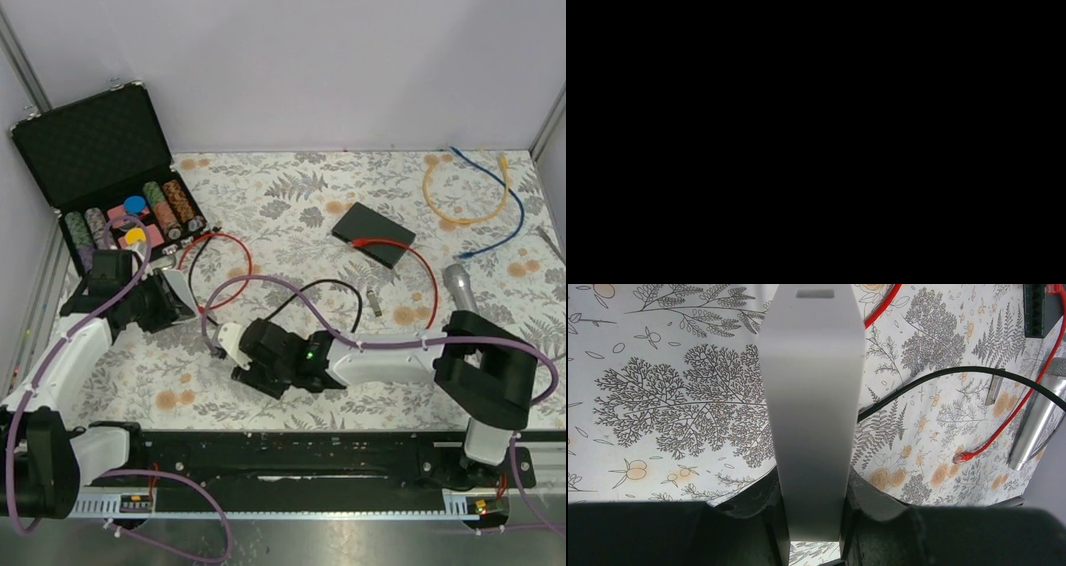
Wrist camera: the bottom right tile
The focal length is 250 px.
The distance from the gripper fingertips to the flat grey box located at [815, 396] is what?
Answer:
91 mm
